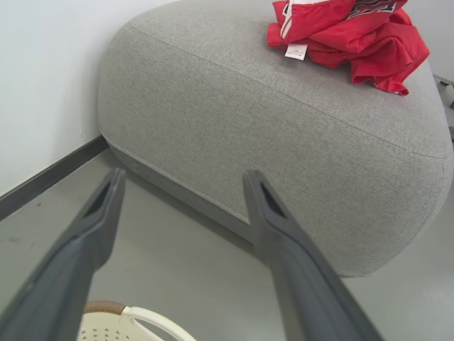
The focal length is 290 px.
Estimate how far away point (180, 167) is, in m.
0.500
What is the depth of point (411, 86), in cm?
44.7
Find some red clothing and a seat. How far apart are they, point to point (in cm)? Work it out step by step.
Red clothing: pixel (346, 27), depth ≈ 36.9 cm
Seat: pixel (280, 118), depth ≈ 39.7 cm
Difference in the image plane ≈ 13.7 cm
Depth difference = 39.7 - 36.9 = 2.8 cm
Distance = √(difference in the image plane² + depth difference²) = √(13.7² + 2.8²) = 14.0 cm
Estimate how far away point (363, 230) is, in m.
0.405
